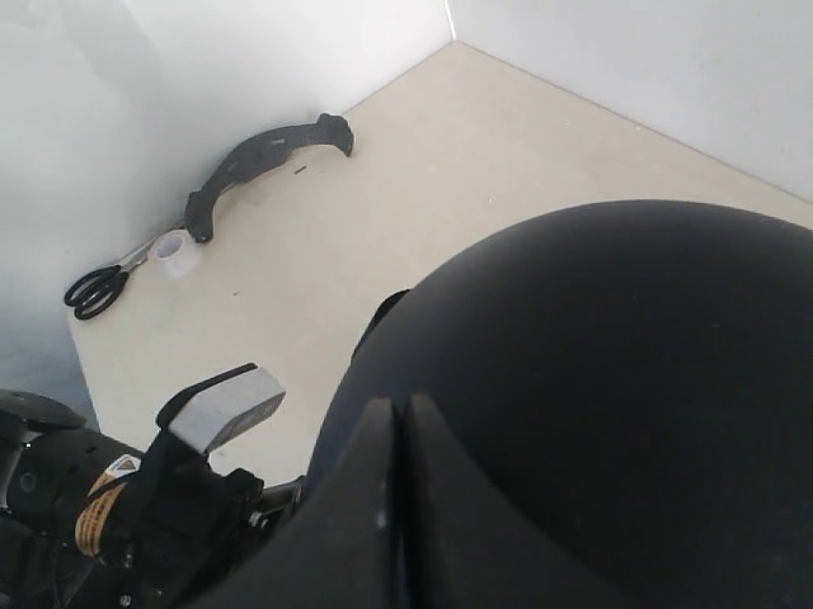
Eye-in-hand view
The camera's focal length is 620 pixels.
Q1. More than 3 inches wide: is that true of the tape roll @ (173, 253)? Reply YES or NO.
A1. NO

